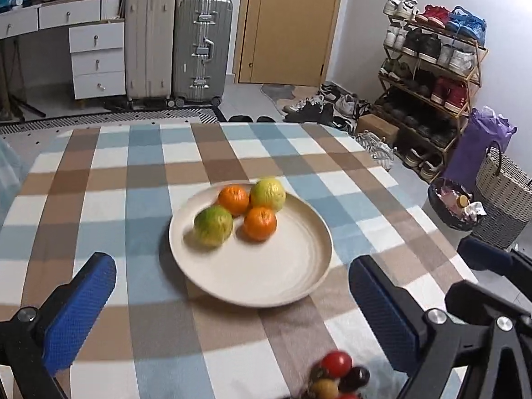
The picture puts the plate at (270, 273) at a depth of 30.8 centimetres.
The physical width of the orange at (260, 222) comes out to 4.1 centimetres.
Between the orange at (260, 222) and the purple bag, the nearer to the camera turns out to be the orange.
